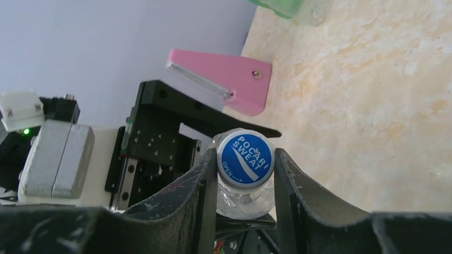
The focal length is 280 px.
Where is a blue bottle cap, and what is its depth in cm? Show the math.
Pixel: (245, 151)
Edges: (245, 130), (245, 191)
Apparent size = 191 - 130 = 61 px
Actual size ~ 2.9 cm
Distance from the camera = focal length * actual size / apparent size = 280 * 2.9 / 61 = 13.3 cm
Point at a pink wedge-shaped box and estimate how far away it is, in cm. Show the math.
Pixel: (232, 72)
Edges: (181, 72), (267, 90)
Apparent size = sqrt((267 - 181)**2 + (90 - 72)**2) = 88 px
Actual size ~ 17.1 cm
Distance from the camera = focal length * actual size / apparent size = 280 * 17.1 / 88 = 54.4 cm
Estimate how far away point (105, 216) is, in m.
0.034
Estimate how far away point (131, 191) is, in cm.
20.4
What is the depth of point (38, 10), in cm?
62.9
